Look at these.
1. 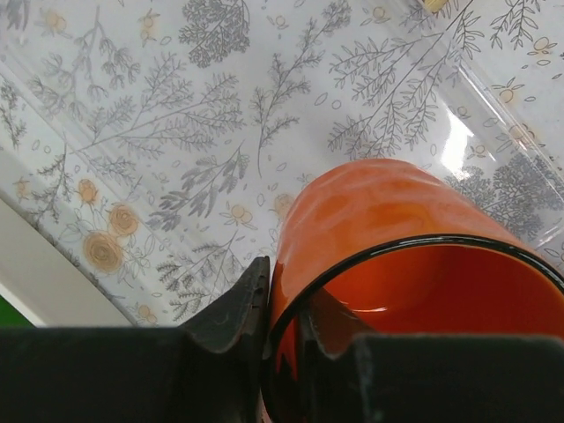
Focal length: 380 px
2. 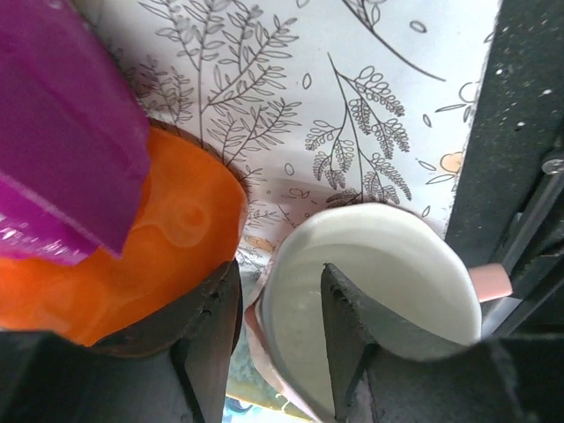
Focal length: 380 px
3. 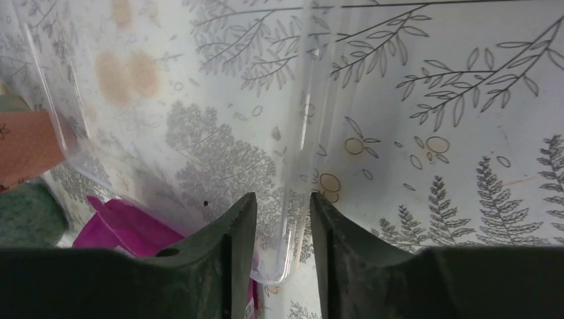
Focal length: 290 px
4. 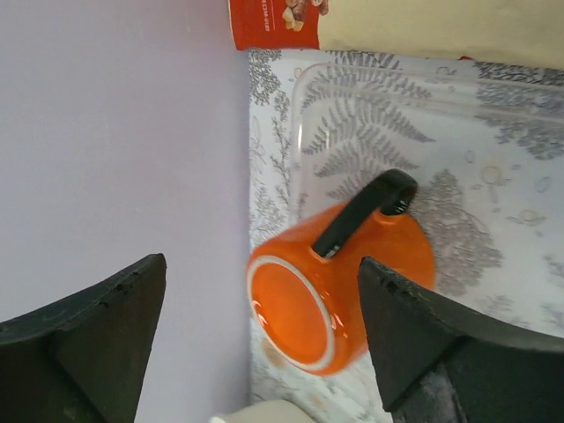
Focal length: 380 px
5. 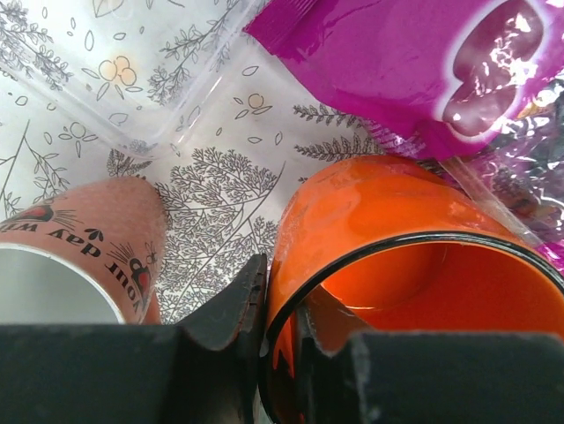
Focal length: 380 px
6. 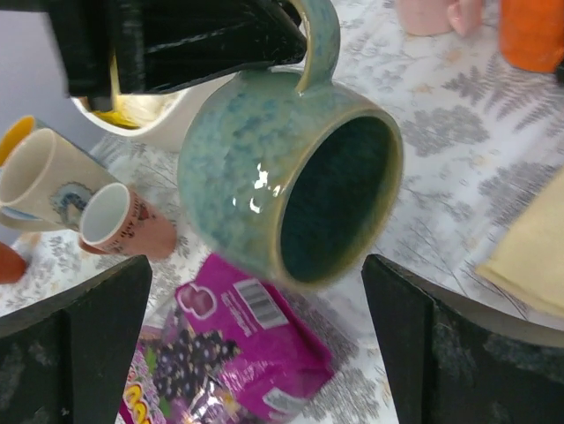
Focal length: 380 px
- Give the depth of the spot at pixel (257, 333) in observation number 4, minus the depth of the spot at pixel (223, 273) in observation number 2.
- 31.2 cm.
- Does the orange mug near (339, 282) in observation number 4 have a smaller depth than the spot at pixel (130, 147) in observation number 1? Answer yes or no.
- Yes.
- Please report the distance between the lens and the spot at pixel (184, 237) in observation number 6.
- 43.2 cm.
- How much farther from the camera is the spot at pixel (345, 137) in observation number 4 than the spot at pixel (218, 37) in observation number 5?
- 8.3 cm.
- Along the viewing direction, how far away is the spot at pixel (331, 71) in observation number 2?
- 10.3 cm.
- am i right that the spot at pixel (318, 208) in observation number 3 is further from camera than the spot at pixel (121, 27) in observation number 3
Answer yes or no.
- No.
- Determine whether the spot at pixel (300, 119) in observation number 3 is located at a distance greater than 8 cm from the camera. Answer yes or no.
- Yes.
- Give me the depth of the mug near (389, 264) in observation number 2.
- 16.0 cm.
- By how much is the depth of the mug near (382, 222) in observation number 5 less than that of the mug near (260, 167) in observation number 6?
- 5.4 cm.
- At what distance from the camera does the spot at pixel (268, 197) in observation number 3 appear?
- 17.1 cm.
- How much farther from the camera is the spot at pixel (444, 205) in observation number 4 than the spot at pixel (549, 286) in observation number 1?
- 12.4 cm.
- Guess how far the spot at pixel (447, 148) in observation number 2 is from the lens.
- 11.6 cm.
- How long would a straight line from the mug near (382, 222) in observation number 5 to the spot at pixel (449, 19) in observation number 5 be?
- 6.0 cm.
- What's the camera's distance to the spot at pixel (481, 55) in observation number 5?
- 10.4 cm.
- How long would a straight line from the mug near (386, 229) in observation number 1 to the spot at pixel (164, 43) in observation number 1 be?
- 25.0 cm.
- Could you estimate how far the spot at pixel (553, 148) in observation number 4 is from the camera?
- 17.2 cm.
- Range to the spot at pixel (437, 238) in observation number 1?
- 8.3 cm.
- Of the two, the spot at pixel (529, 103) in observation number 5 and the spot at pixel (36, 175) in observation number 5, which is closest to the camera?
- The spot at pixel (529, 103) in observation number 5.
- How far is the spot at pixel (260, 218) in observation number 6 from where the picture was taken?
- 14.8 cm.
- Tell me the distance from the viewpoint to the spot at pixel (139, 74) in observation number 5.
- 18.2 cm.
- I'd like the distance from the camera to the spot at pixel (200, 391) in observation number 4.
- 42.9 cm.
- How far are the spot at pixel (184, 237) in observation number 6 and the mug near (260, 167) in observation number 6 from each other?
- 30.6 cm.
